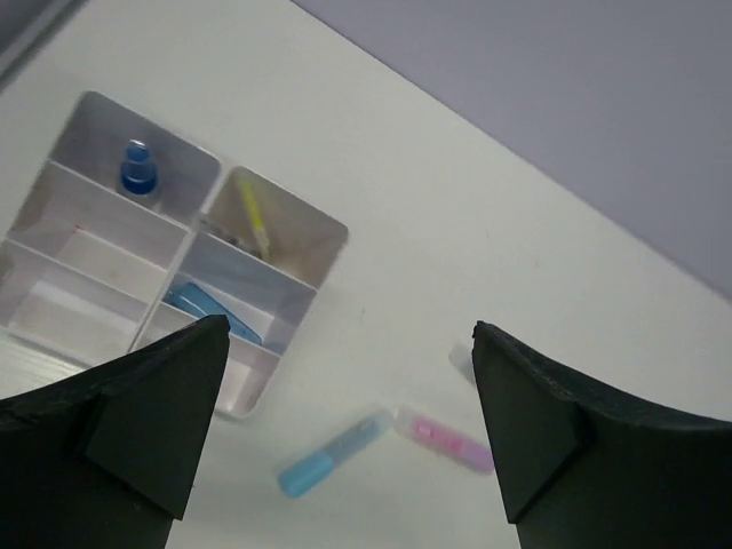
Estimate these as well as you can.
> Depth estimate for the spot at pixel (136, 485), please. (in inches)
Estimated at 3.6 in.
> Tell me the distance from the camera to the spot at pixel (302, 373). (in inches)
Around 16.5 in.
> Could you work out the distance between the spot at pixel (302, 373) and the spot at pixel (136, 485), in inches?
13.0 in
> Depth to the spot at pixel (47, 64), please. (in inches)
I'd estimate 15.5 in.
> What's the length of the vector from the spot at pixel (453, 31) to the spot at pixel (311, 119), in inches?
The distance is about 7.4 in.
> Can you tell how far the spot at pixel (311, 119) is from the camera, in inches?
I'd estimate 19.6 in.
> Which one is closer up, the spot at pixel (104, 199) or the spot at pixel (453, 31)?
The spot at pixel (104, 199), by the look of it.
